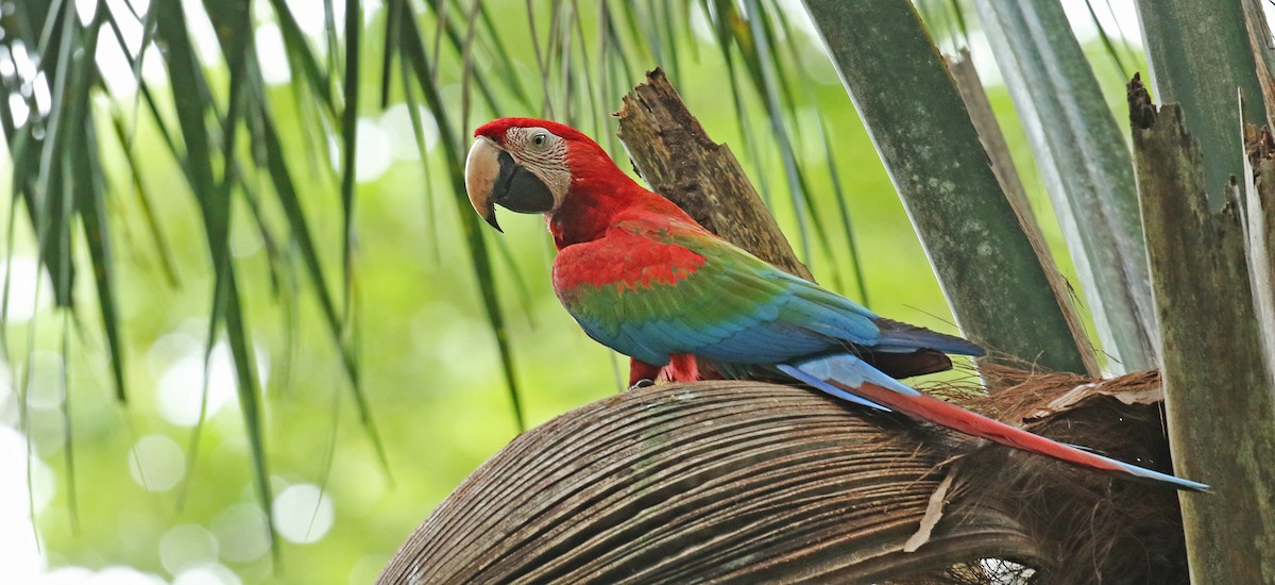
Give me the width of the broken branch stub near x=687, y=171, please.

8.8 centimeters

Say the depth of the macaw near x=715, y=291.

175.4 centimeters

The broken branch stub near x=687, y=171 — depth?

196.6 centimeters

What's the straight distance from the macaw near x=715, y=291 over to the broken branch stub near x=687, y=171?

25.4 centimeters

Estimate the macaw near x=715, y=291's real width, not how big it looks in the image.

14.9 centimeters

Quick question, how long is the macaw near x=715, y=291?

83.2 centimeters

